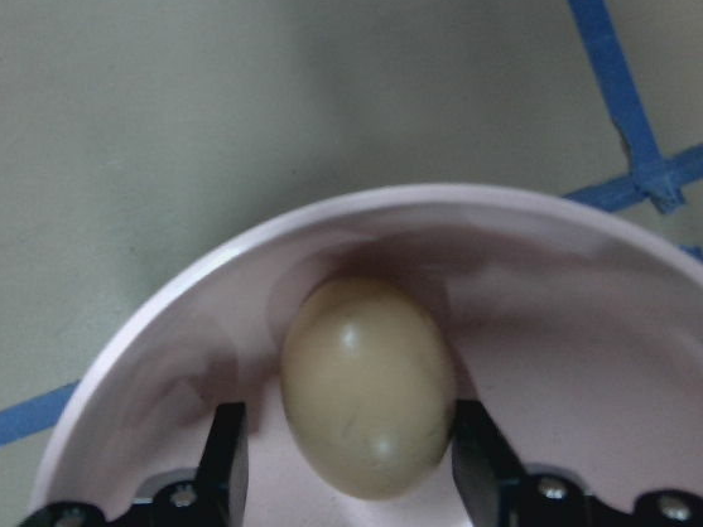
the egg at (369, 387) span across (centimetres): 4.5
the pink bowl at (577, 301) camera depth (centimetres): 16.0
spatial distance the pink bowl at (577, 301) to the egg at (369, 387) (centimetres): 6.5
